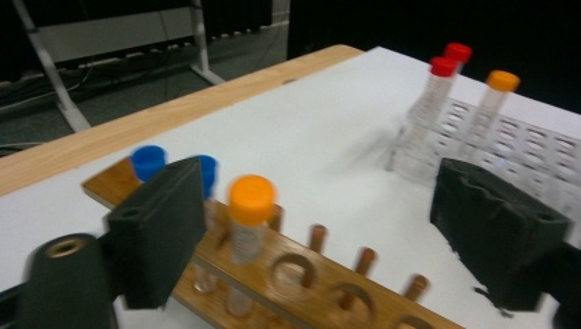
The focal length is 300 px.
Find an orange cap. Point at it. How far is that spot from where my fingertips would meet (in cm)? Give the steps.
Where the fingertips would meet: pixel (315, 184), depth ≈ 11.4 cm
Orange cap: pixel (252, 192), depth ≈ 12.6 cm
Ahead = object depth − fingertip depth = 12.6 − 11.4 = 1.2 cm
Right of the fingertips ≈ -2.6 cm
Down from the fingertips ≈ 0.4 cm
Total distance = √(ahead² + right² + down²) = √(1.2² + (-2.6)² + 0.4²) = 2.9 cm
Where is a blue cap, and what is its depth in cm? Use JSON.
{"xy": [208, 162], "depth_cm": 14.5}
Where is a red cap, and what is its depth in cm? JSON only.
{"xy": [456, 51], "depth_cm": 29.0}
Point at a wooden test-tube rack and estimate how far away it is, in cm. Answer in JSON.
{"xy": [298, 305], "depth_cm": 13.1}
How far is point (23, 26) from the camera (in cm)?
118.1
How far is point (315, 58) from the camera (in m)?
0.627
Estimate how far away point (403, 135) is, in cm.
30.3
